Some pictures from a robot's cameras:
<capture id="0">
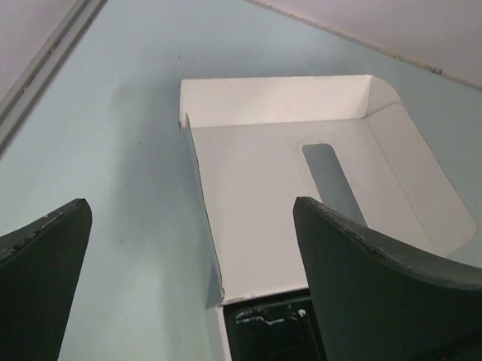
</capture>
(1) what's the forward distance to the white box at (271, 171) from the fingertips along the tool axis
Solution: 18.5cm.
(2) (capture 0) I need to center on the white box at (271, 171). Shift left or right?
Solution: Right.
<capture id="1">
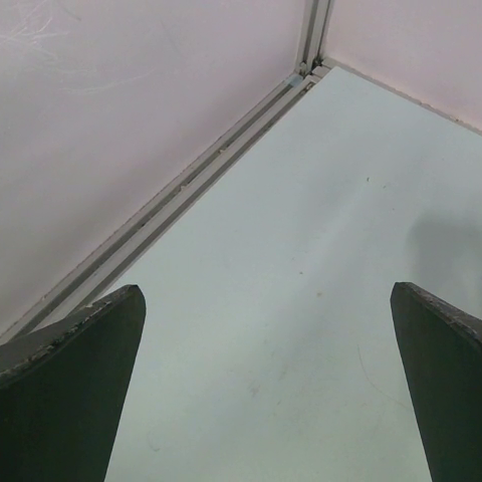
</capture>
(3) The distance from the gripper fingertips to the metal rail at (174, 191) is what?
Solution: 41.7cm.
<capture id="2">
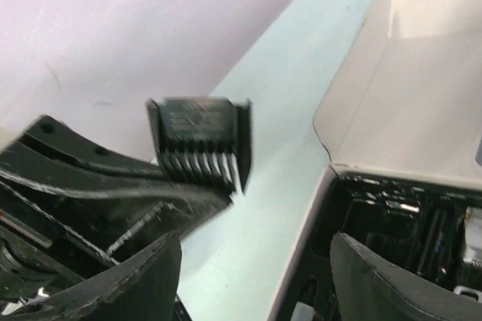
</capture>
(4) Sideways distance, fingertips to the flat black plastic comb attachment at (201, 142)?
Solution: Left by 2.6cm.
